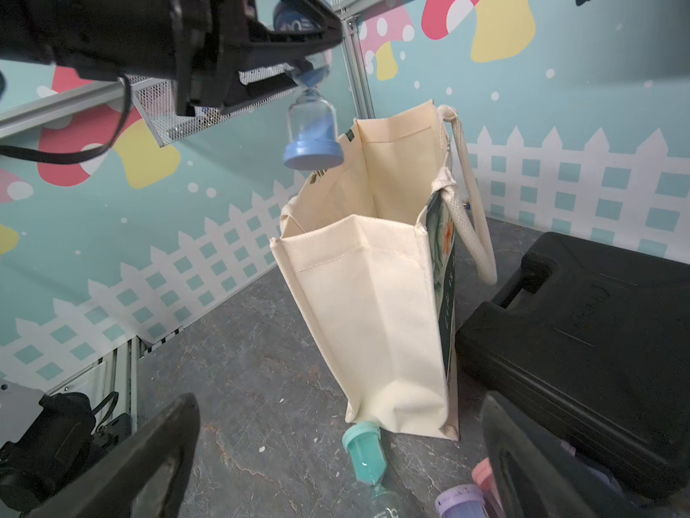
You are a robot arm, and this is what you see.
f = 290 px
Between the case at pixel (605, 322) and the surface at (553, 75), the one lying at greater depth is the surface at (553, 75).
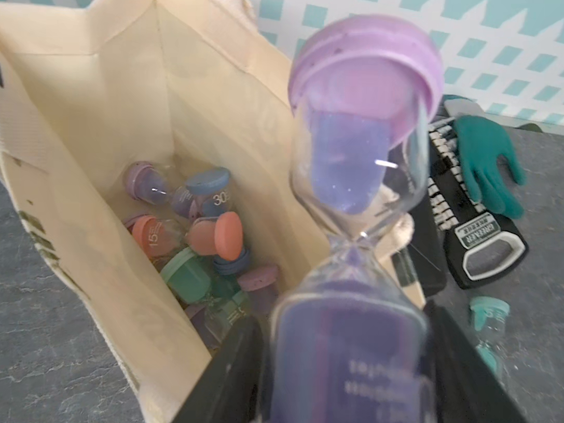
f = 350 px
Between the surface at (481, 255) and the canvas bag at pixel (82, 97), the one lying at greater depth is the surface at (481, 255).
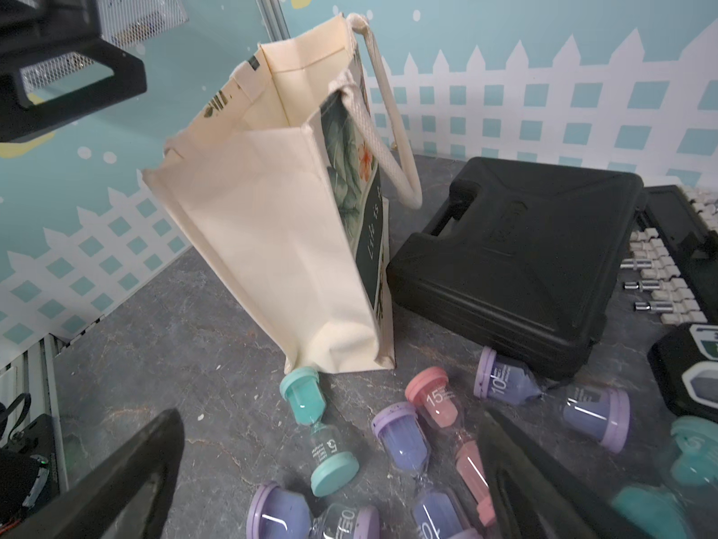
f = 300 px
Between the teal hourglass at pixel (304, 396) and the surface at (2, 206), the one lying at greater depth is the surface at (2, 206).
